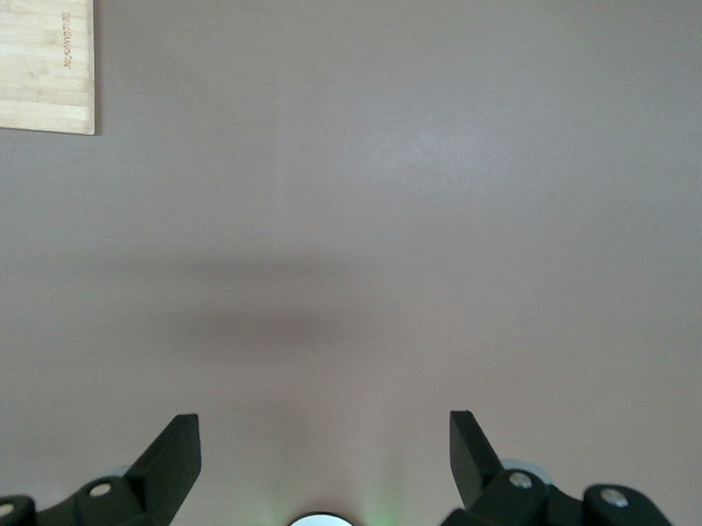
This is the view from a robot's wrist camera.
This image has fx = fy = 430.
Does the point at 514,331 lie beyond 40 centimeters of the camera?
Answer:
Yes.
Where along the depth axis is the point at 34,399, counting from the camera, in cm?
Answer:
67.8
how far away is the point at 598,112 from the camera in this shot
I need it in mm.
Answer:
584
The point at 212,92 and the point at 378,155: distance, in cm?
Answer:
24.9
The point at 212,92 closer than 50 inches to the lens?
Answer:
Yes.
